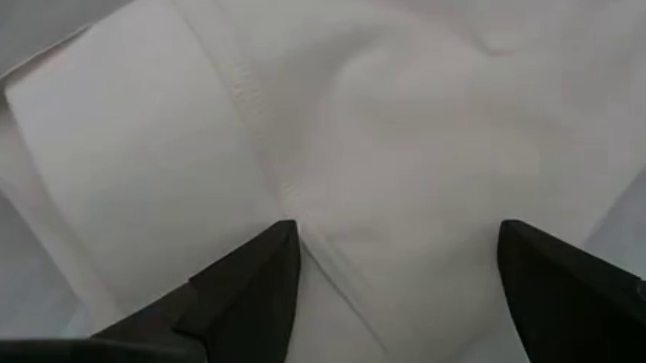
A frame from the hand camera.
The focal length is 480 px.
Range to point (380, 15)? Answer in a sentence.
In this image, the depth of point (380, 15) is roughly 5.2 in.
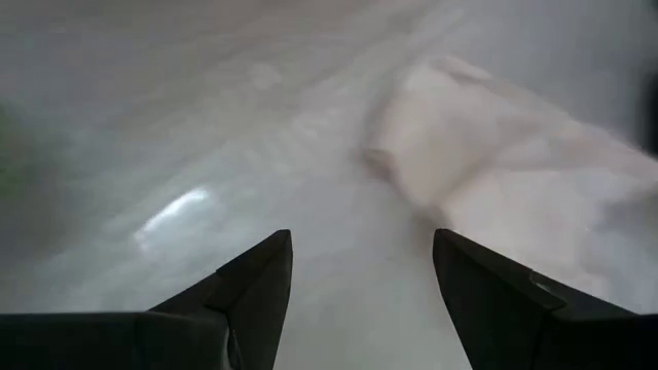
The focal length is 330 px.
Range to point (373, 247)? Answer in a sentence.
In this image, the depth of point (373, 247) is roughly 8.4 in.
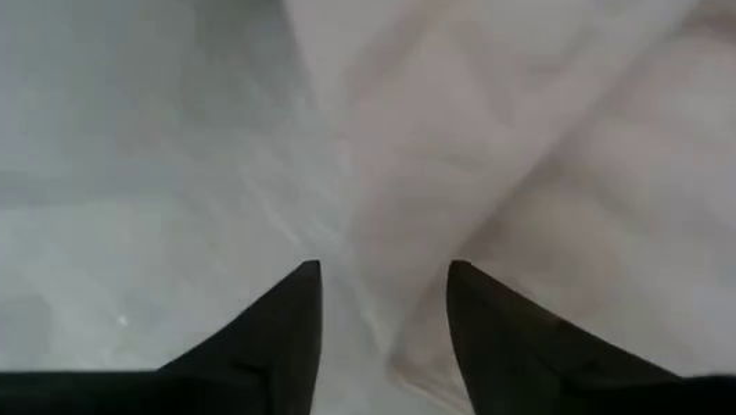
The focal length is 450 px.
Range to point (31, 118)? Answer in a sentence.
In this image, the depth of point (31, 118) is roughly 7.2 in.
